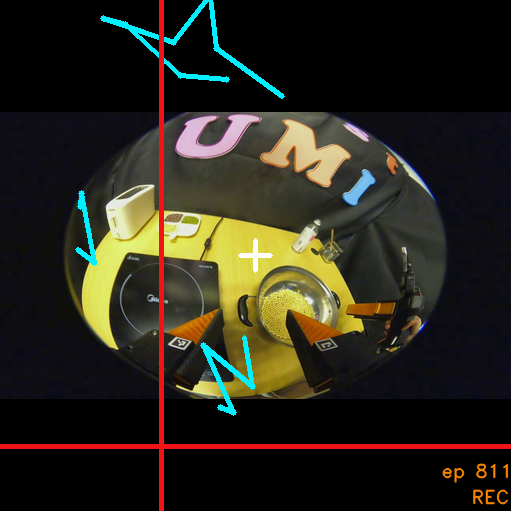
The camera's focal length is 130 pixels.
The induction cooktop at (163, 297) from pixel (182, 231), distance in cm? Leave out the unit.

29.1

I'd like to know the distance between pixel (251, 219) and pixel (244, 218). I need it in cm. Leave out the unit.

3.3

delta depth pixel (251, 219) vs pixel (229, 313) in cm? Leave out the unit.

28.9

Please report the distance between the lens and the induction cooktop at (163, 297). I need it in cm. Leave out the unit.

19.6

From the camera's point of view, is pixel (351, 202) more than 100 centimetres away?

no

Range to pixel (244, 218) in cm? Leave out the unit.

55.5

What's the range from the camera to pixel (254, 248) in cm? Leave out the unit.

47.8

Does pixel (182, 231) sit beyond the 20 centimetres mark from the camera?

yes

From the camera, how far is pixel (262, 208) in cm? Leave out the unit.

52.0

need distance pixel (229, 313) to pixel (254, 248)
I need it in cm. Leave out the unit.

28.2

